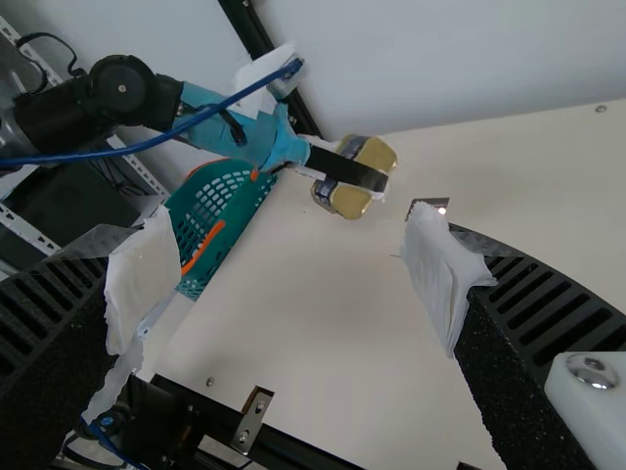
Operator: Please report the distance between the lens and the spot at pixel (x=123, y=452). Give it in m. Answer in a sentence.
Robot: Its depth is about 0.462 meters.
Operator: Which is closer to the camera if you compare the spot at pixel (x=483, y=445) and the spot at pixel (x=221, y=91)? Tell me briefly.
Robot: The spot at pixel (x=483, y=445).
Operator: Let me know the depth of the spot at pixel (x=268, y=272). Give it in m. Tell me briefly.
Robot: Close to 0.693 meters.
Operator: Of the spot at pixel (x=499, y=217) and the spot at pixel (x=163, y=182), which is a longer way from the camera? Answer in a sentence.
Robot: The spot at pixel (x=163, y=182), it's more distant.
